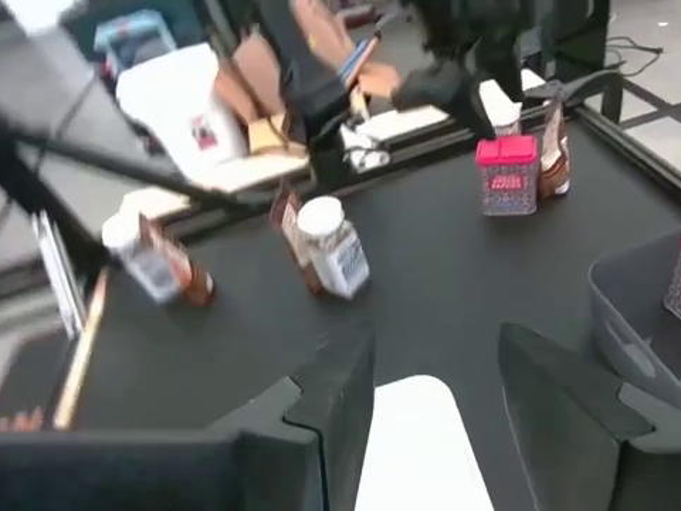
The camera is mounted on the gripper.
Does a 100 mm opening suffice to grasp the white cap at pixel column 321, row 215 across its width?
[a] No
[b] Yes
[b] Yes

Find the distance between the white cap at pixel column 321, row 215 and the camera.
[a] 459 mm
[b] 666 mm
[a] 459 mm

